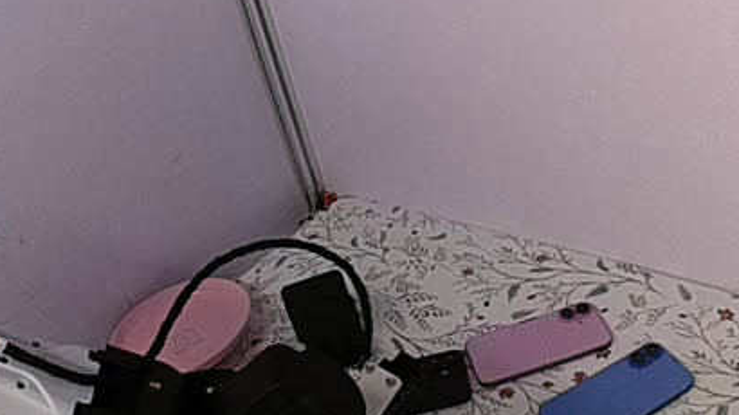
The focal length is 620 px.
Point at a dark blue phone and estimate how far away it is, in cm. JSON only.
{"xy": [642, 383], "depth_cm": 53.7}
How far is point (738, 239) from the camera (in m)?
0.570
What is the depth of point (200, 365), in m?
0.676
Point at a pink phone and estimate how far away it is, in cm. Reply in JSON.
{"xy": [507, 352], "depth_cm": 61.8}
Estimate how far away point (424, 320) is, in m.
0.698
